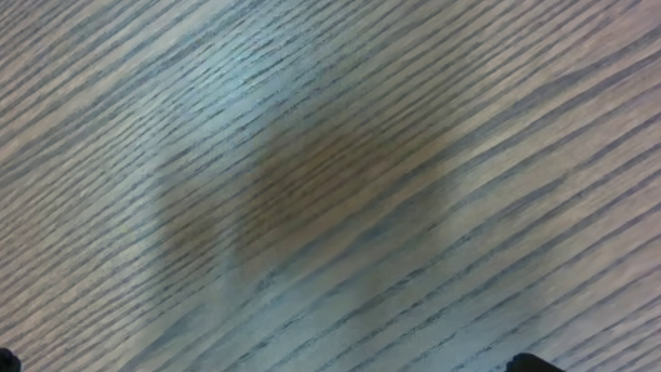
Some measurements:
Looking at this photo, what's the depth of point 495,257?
18.8 cm
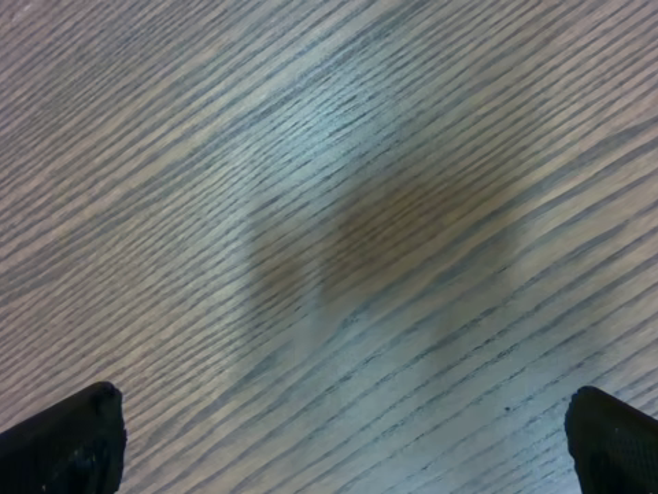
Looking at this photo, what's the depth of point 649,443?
6.7 cm
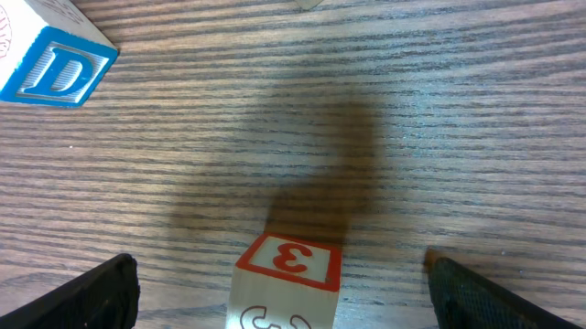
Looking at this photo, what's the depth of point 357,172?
10.4 cm
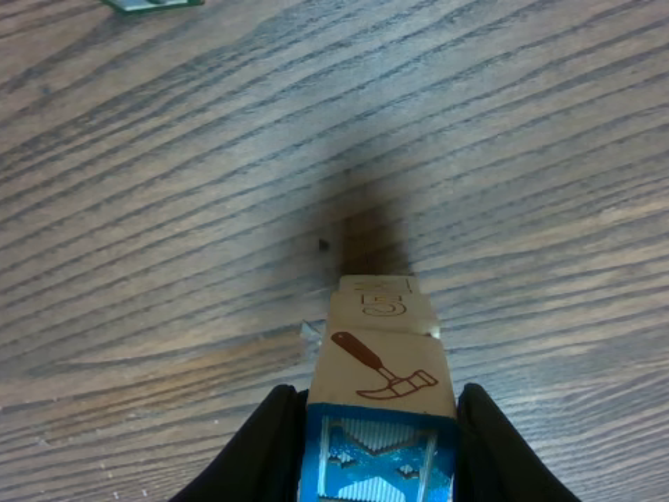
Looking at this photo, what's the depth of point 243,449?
6.8 cm
